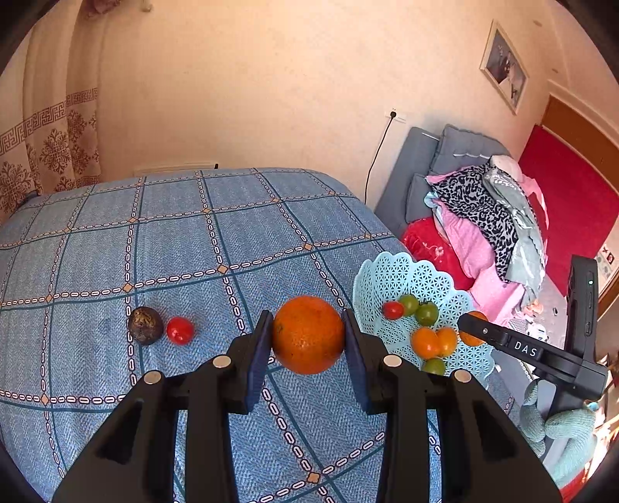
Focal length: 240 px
The surface at 184,185 is it farther from camera than the surface at 216,320?

yep

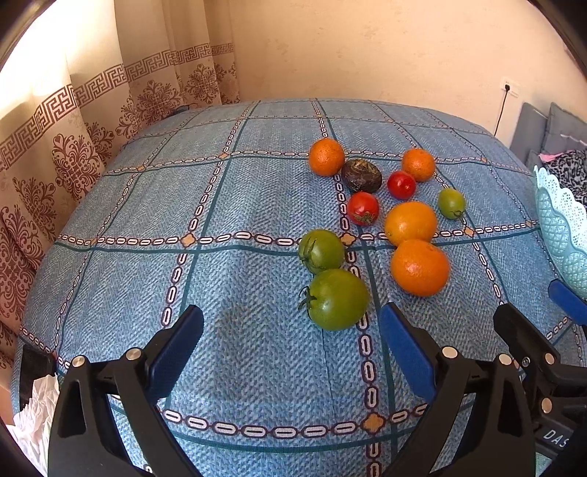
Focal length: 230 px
The surface at 241,54 is it farther from camera than the surface at 245,329?

yep

